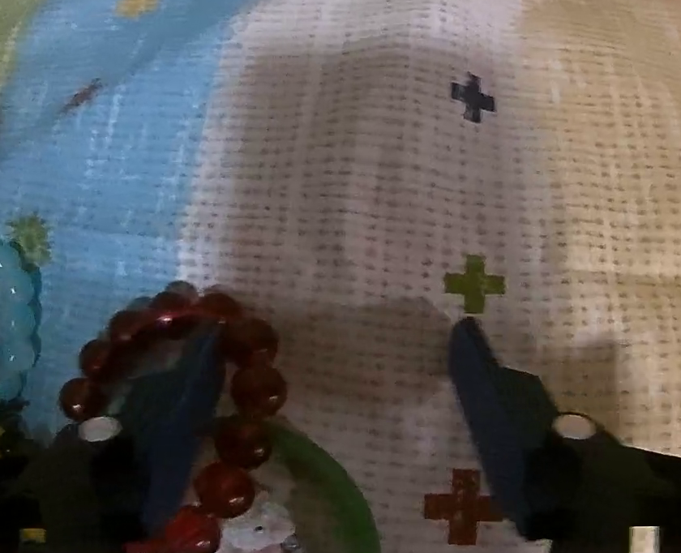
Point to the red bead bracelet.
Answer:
[218,388]

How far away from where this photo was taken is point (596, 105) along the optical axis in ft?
0.449

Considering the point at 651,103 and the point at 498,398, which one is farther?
the point at 651,103

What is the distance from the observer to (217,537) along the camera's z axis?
10.3 centimetres

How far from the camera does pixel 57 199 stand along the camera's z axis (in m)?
0.146

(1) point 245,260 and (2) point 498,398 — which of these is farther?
(1) point 245,260

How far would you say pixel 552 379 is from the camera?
0.380 ft

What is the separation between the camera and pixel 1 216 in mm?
147

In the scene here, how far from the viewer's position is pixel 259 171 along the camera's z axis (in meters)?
0.139

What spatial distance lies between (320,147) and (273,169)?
15 millimetres

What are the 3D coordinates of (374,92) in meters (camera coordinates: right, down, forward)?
(0.010, -0.054, 0.140)

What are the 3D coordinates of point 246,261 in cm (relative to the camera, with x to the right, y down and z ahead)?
(-2.5, -0.4, 13.2)

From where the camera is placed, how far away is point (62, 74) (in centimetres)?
16.6

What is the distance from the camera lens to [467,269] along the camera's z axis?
0.414 feet

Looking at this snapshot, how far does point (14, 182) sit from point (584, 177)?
0.624 feet

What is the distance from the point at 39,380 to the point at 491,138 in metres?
0.154

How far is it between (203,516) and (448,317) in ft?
0.251

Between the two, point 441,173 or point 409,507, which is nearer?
point 409,507
